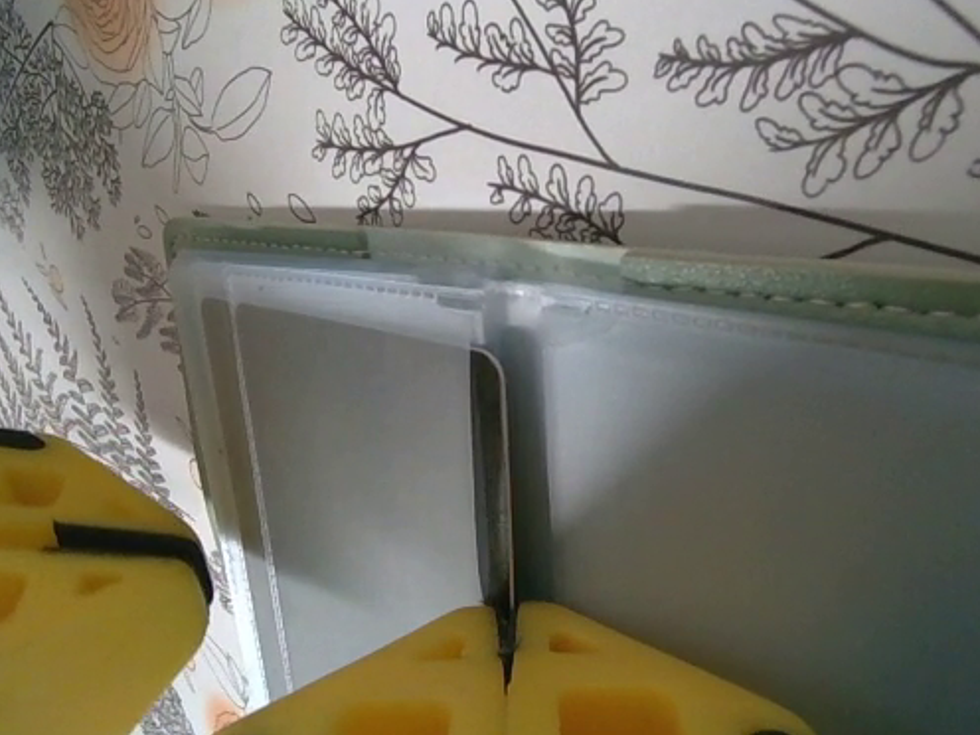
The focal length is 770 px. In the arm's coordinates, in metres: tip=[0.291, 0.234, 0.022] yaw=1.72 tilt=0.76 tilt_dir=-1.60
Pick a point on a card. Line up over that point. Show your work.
Card: pixel (490, 471)
Where the gripper would land: (551, 611)
Error right in the picture ≈ -0.010 m
Error up in the picture ≈ 0.017 m
Picture right, in the arm's axes = (cos(yaw), sin(yaw)) = (cos(1.72), sin(1.72)) = (-0.149, 0.989)
Picture up, in the arm's axes = (-sin(yaw), cos(yaw)) = (-0.989, -0.149)
Move = error right * picture right + error up * picture up = -0.010 * (-0.149, 0.989) + 0.017 * (-0.989, -0.149) = (-0.015, -0.012) m
Target = tip + move = (0.291, 0.234) + (-0.015, -0.012) = (0.276, 0.222) m
Length of the move = sqrt((-0.015)^2 + (-0.012)^2) = 0.019 m
Already lined up (within 0.02 m)? 0.019 < 0.02, so yes
